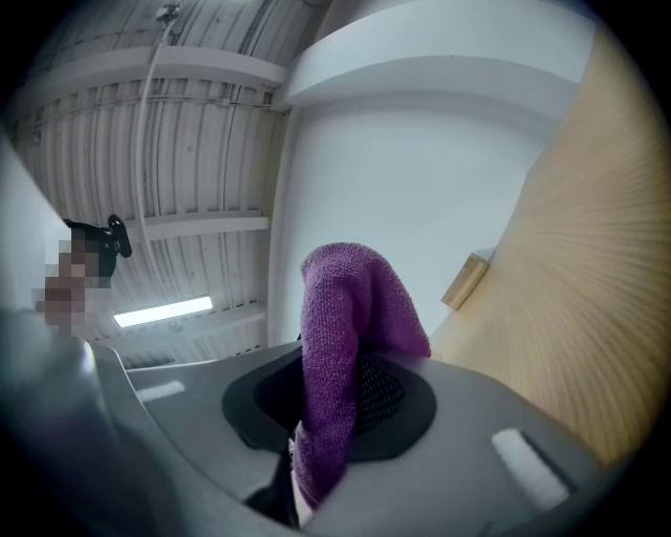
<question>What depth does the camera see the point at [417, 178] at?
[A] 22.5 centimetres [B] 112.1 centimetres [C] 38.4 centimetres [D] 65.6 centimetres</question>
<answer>D</answer>
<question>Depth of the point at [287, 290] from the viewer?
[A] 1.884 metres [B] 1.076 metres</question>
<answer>A</answer>
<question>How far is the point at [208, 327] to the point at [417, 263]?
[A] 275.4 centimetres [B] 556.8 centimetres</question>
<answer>A</answer>
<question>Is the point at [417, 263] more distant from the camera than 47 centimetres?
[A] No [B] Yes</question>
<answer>B</answer>
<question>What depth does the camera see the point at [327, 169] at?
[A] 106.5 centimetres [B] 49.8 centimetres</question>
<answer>A</answer>
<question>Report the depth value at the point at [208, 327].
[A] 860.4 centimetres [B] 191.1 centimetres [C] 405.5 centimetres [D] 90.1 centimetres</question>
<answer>B</answer>
